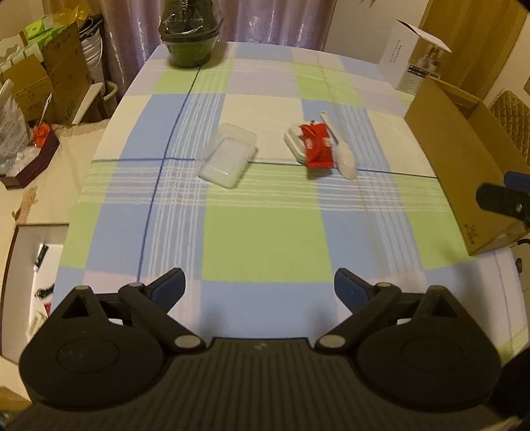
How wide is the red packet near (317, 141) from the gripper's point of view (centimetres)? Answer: 3.6
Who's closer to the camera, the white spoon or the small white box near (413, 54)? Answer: white spoon
